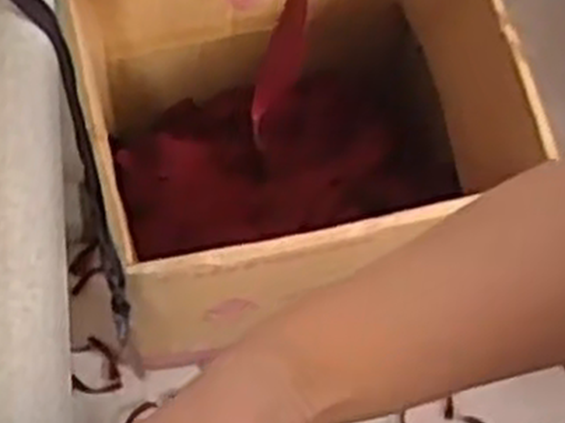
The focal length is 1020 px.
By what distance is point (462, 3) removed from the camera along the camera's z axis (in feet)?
3.50

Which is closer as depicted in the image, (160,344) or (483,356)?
(483,356)

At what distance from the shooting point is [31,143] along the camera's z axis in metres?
0.46

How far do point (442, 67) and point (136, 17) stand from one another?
1.062ft

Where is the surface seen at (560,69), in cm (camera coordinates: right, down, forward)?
(35.3, -18.0, 139.0)

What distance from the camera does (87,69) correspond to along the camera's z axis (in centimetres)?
104.5

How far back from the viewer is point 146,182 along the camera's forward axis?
1.12m

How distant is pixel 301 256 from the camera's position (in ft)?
2.89

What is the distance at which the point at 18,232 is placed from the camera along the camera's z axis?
0.44 m

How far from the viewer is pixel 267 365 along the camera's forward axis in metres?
0.37

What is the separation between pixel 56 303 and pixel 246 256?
430mm

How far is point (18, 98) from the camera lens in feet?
1.54

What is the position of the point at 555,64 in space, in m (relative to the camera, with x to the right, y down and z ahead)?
(0.347, -0.185, 1.390)

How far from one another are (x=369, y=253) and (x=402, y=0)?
0.979 feet

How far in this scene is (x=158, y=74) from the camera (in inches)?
44.10

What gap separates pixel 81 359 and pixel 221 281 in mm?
338

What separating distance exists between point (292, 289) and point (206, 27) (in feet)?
1.00

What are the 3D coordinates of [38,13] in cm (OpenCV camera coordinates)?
(-11.7, -9.5, 49.1)

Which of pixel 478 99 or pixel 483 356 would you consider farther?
pixel 478 99

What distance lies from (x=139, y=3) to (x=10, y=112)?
0.56 meters
